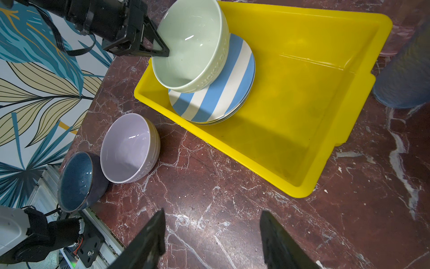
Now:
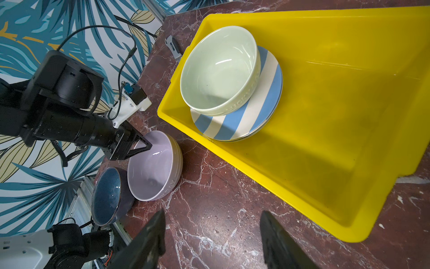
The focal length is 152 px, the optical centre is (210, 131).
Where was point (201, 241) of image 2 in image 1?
[177, 218]
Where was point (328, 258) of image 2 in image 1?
[286, 220]
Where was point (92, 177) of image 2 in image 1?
[56, 166]
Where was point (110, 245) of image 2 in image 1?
[80, 233]
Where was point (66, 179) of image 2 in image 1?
[24, 167]
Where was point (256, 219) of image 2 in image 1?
[229, 195]
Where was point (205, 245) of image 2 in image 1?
[181, 221]
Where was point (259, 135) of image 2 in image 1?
[234, 119]
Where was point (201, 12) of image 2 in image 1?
out of view
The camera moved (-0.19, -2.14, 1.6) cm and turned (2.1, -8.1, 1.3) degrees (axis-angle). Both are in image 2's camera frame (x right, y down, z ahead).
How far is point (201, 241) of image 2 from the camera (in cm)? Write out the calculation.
In image 1: (177, 218)
Lens distortion: small, but non-square pixels can throw off triangulation
Depth ~ 31.4 cm
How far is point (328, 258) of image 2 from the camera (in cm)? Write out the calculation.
In image 1: (286, 220)
Lens distortion: small, but non-square pixels can throw off triangulation
Depth ~ 21.5 cm
